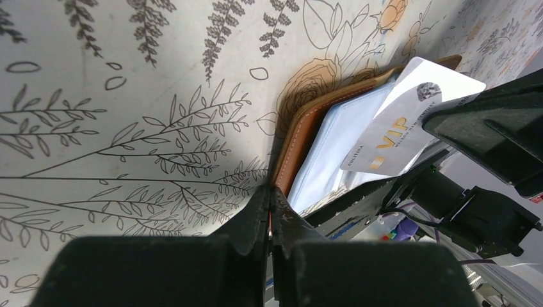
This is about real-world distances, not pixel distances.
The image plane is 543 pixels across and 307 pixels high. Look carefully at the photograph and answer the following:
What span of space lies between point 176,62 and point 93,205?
0.052 metres

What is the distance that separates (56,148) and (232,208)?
0.085 meters

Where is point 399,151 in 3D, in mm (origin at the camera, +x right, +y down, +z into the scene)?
(92, -4, 199)

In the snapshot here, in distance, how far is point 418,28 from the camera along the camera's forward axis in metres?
0.152

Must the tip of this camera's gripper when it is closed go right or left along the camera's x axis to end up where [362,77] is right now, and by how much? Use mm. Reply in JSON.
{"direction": "right", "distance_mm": 49}

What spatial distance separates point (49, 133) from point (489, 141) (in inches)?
8.91

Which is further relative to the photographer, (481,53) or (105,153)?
(481,53)

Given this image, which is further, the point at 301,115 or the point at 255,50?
the point at 301,115

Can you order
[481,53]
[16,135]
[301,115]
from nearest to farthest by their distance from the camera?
[16,135] < [301,115] < [481,53]

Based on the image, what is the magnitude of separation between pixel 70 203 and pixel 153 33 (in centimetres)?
5.5

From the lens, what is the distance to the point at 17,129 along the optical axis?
60mm

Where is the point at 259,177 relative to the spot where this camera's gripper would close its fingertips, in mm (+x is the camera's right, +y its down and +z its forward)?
(-5, -8, -9)

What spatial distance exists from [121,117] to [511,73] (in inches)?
24.24

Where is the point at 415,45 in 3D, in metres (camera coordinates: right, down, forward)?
(0.084, -0.066, 0.162)

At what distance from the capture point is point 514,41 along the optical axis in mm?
333

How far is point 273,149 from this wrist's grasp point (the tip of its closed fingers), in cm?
2.8

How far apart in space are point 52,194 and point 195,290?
0.069 m

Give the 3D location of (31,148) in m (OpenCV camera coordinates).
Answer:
(-0.057, -0.002, 0.064)

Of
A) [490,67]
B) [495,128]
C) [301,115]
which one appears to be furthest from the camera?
[490,67]

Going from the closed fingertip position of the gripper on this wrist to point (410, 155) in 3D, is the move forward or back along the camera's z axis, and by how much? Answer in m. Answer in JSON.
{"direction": "forward", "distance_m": 0.059}

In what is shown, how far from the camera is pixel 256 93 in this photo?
0.334ft

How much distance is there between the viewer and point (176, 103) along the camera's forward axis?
8.2 centimetres

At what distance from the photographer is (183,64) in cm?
7.6

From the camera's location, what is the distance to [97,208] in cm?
8.7

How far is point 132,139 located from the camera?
8.0 centimetres

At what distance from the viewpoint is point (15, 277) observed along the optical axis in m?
0.084

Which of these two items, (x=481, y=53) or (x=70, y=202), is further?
(x=481, y=53)
